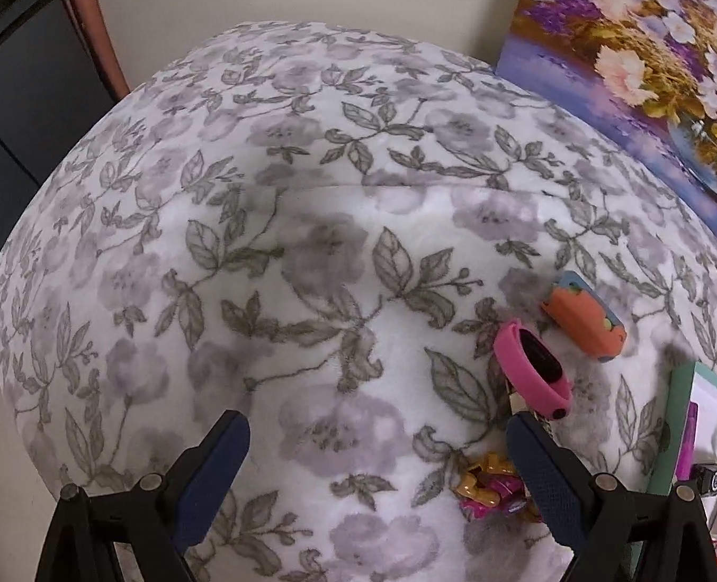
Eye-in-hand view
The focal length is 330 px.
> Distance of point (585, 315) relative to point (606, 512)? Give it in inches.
Approximately 6.7 inches
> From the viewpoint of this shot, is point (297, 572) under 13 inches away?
Yes
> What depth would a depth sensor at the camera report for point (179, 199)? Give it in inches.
Approximately 9.8 inches
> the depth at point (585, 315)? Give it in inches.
Approximately 7.1 inches
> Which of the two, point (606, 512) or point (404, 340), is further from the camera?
Point (404, 340)
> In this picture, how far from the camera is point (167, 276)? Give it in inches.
Approximately 8.7 inches
